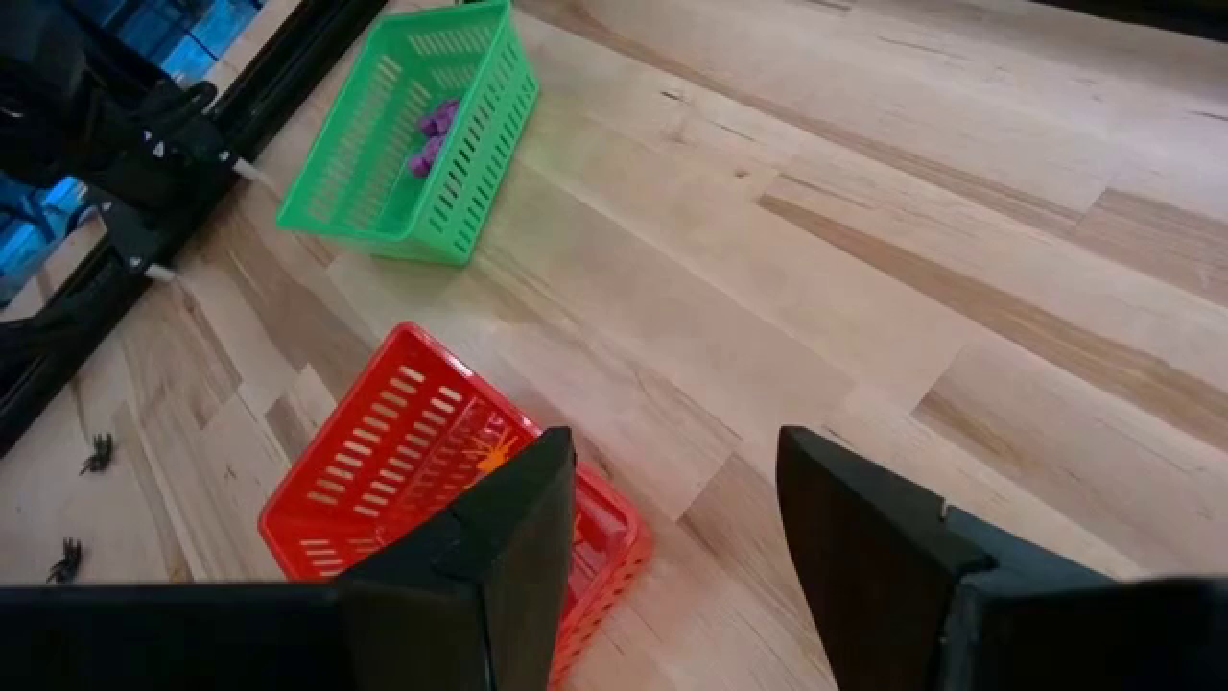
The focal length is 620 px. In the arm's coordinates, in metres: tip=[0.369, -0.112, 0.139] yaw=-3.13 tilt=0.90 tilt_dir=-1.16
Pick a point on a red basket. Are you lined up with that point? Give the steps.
Red basket: pixel (425, 428)
Going straight down, the gripper lands at: (830, 549)
Offset right in the picture ≈ -0.181 m
Offset up in the picture ≈ 0.063 m
Picture right, in the arm's axes = (cos(yaw), sin(yaw)) = (cos(-3.13), sin(-3.13)) = (-1.000, -0.012)
Picture up, in the arm's axes = (-sin(yaw), cos(yaw)) = (0.012, -1.000)
Move = offset right * picture right + offset up * picture up = -0.181 * (-1.000, -0.012) + 0.063 * (0.012, -1.000) = (0.182, -0.061) m
Goal = tip + move = (0.369, -0.112) + (0.182, -0.061) = (0.551, -0.173) m
Length of the move = sqrt(0.182^2 + (-0.061)^2) = 0.192 m
Lined up (within 0.02 m)? 0.192 >= 0.02, so no
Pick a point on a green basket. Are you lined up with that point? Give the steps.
Green basket: pixel (442, 54)
Going straight down, the gripper lands at: (830, 549)
Offset right in the picture ≈ -0.185 m
Offset up in the picture ≈ 0.296 m
Picture right, in the arm's axes = (cos(yaw), sin(yaw)) = (cos(-3.13), sin(-3.13)) = (-1.000, -0.012)
Picture up, in the arm's axes = (-sin(yaw), cos(yaw)) = (0.012, -1.000)
Move = offset right * picture right + offset up * picture up = -0.185 * (-1.000, -0.012) + 0.296 * (0.012, -1.000) = (0.189, -0.294) m
Goal = tip + move = (0.369, -0.112) + (0.189, -0.294) = (0.558, -0.406) m
Length of the move = sqrt(0.189^2 + (-0.294)^2) = 0.350 m
Lined up (within 0.02 m)? 0.350 >= 0.02, so no
